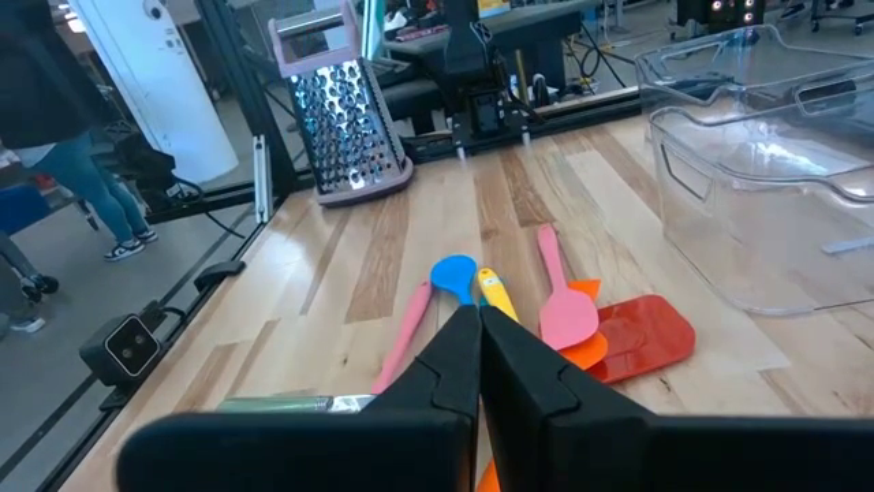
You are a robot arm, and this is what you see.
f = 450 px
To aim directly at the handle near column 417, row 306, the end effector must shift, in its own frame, down.
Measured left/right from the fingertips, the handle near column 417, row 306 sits 3.1 centimeters to the left.
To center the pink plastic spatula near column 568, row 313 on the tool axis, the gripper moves 7.7 centimeters to the right and 9.2 centimeters down.
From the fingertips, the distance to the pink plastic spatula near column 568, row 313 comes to 21.2 centimeters.
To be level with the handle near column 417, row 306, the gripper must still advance 25.2 centimeters.
